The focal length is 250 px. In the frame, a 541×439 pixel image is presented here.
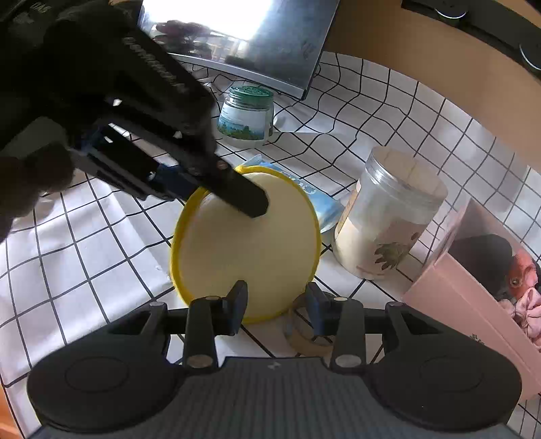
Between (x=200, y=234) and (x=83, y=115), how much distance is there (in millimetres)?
80

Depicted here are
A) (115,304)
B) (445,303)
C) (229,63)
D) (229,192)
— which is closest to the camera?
(229,192)

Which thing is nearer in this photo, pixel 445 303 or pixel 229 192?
pixel 229 192

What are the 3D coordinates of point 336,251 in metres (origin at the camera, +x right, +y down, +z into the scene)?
(0.056, 0.020, 0.230)

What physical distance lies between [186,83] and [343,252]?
0.625 feet

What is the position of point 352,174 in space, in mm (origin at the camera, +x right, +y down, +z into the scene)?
(111, -81, 350)

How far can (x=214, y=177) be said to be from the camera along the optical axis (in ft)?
0.347

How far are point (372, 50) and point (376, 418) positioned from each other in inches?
18.04

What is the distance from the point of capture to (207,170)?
10.1cm

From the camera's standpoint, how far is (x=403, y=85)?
0.286 metres

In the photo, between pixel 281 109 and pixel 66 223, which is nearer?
pixel 66 223

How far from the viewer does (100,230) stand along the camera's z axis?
18.6 centimetres

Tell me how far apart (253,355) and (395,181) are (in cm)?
15.5

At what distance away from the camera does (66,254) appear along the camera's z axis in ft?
0.515

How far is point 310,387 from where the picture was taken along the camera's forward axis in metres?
0.048

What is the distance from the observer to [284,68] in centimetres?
31.0

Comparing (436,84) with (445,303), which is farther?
(436,84)

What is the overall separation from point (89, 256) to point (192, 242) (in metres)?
0.119

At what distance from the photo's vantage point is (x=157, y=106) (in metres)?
0.067

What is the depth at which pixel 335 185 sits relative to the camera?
32.1 cm

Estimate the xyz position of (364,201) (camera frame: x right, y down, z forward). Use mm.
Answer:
(70, -22, 191)

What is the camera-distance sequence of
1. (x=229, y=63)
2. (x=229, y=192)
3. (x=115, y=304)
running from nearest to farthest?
(x=229, y=192) → (x=115, y=304) → (x=229, y=63)

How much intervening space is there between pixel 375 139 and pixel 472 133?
15.2 centimetres
